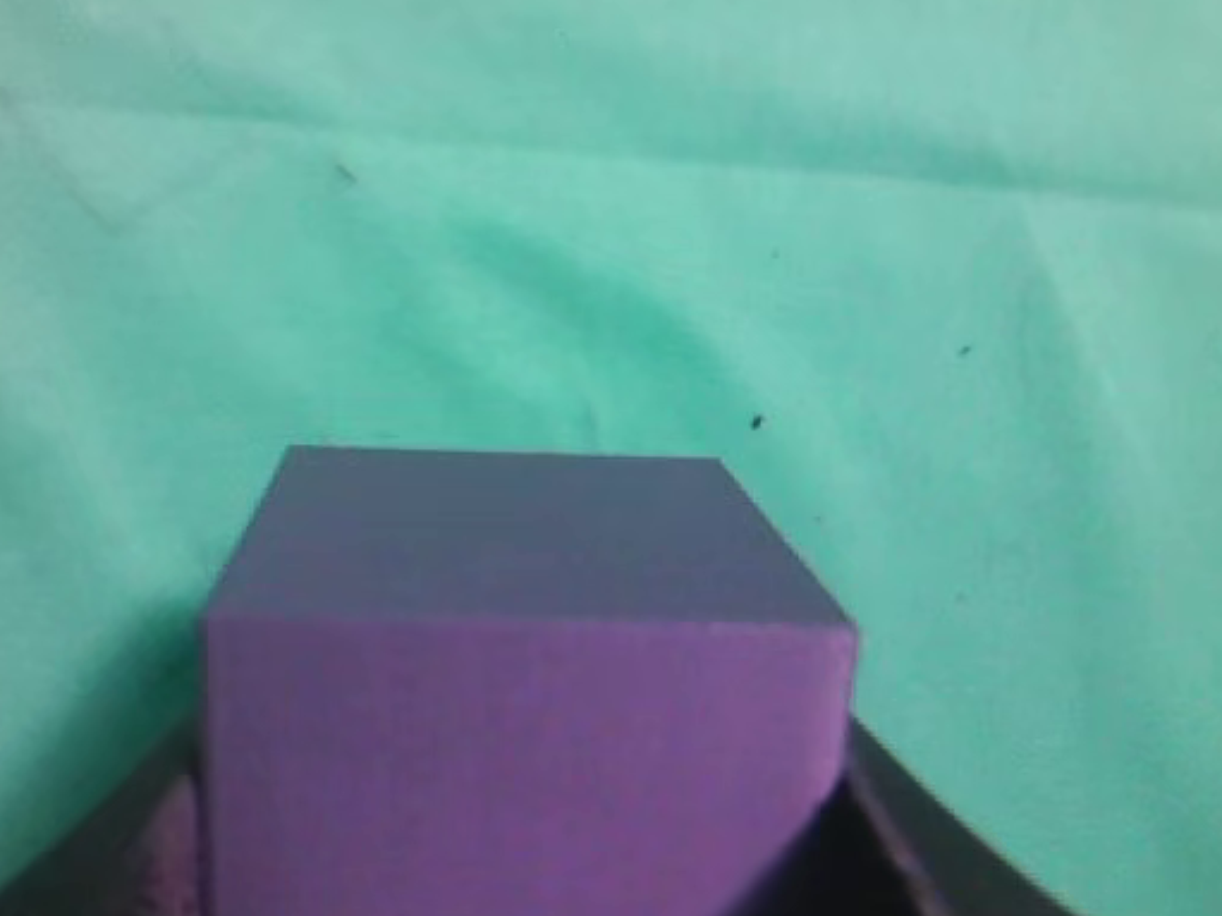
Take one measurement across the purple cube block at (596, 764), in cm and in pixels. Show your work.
Actual size ≈ 5.4 cm
Opposite edges: (206, 764), (840, 764)
Apparent size = 840 − 206 = 634 px
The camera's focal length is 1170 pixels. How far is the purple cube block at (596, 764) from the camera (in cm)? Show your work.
Distance from the camera = focal length × actual size / apparent size = 1170 × 5.4 / 634 = 10.0 cm
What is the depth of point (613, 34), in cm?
20.8
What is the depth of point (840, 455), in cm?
22.6
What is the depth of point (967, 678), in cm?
23.7
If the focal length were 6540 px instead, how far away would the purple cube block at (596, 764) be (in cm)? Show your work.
Distance from the camera = focal length × actual size / apparent size = 6540 × 5.4 / 634 = 55.7 cm
